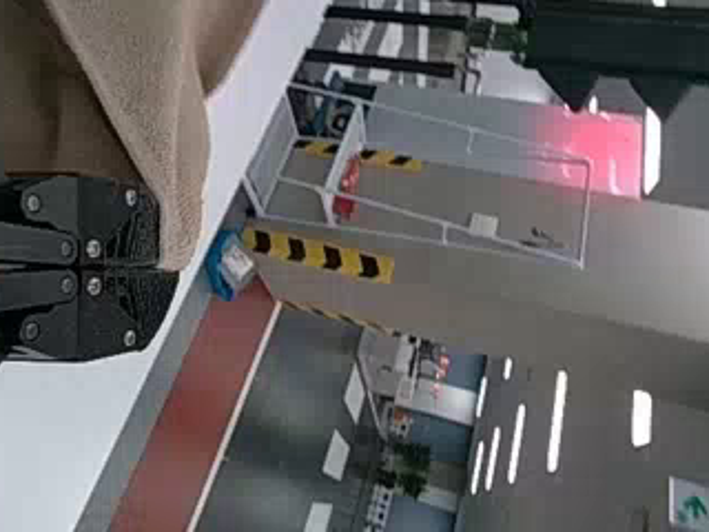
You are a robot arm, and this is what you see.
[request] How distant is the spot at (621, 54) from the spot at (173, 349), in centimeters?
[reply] roughly 219.2cm
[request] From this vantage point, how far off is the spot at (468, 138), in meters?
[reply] roughly 2.492m
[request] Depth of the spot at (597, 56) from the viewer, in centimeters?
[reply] roughly 191.2cm
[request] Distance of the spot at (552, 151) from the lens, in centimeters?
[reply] roughly 228.7cm
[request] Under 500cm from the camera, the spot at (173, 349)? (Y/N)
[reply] Y
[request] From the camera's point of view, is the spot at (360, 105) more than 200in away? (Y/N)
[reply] N
